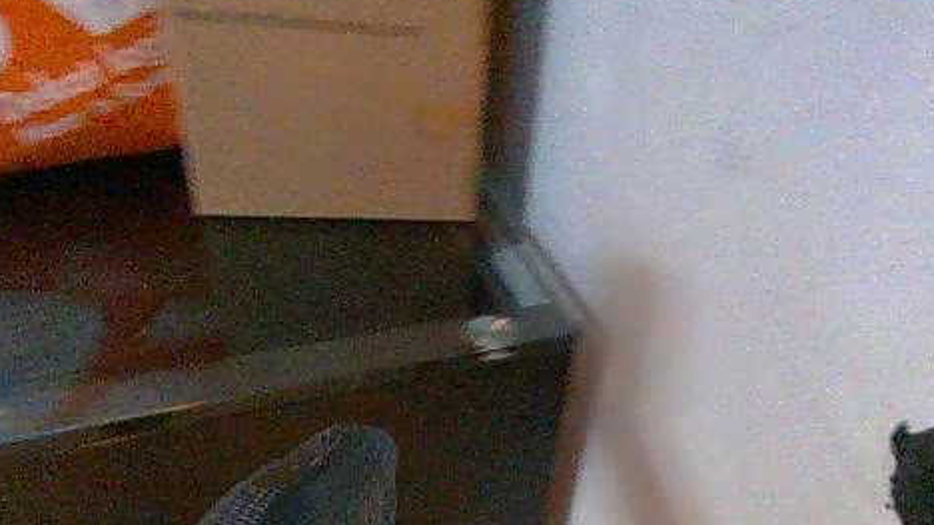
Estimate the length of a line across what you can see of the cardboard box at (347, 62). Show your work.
Physical size ≈ 16.3 cm
Endpoints: (174, 62), (485, 62)
Size in pixels = 485 − 174 = 311 px
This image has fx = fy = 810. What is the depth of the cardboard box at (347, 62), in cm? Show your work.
Depth = focal length × physical size ÷ size in pixels = 810 × 16.3 ÷ 311 = 42.5 cm
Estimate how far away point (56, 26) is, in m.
0.423
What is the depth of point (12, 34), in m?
0.417
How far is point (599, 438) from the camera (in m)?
0.527
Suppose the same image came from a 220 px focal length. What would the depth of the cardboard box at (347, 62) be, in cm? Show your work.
Depth = focal length × physical size ÷ size in pixels = 220 × 16.3 ÷ 311 = 11.5 cm
